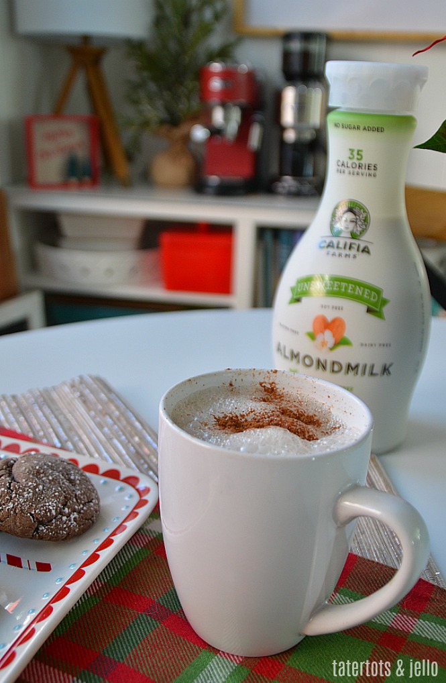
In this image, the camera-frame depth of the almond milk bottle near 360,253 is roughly 547 mm.
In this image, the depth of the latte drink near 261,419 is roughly 475 mm.
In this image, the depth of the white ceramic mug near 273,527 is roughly 450 mm.
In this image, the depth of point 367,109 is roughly 532 mm.
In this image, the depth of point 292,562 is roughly 455 mm.
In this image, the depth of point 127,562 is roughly 492 mm.
